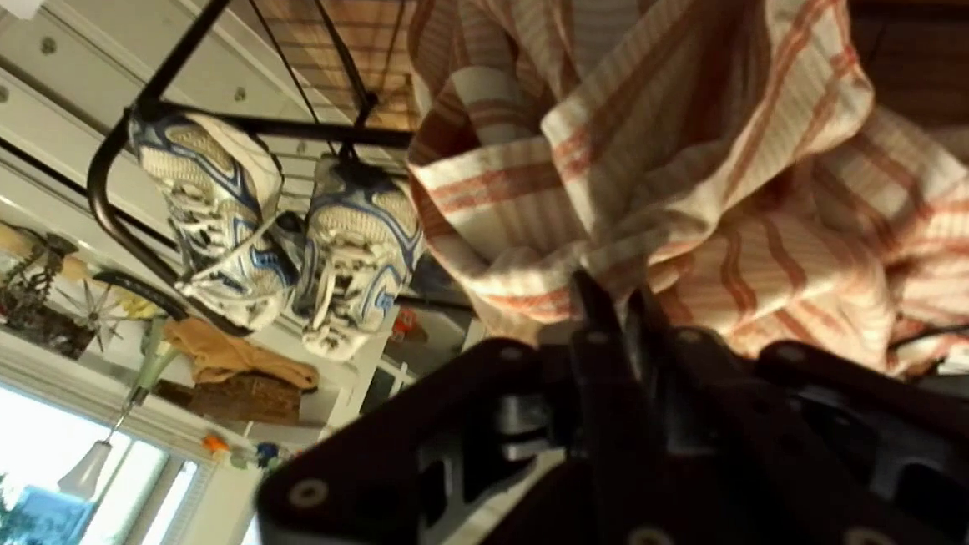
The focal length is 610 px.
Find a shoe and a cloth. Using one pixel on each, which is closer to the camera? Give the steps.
Shoe: at (212, 168), depth ≈ 46.6 cm
Cloth: at (224, 354), depth ≈ 181.8 cm
Depths: 46.6 < 181.8
Closer: shoe
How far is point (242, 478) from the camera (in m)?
2.119
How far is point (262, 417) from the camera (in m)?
1.906
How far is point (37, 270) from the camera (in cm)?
162.3
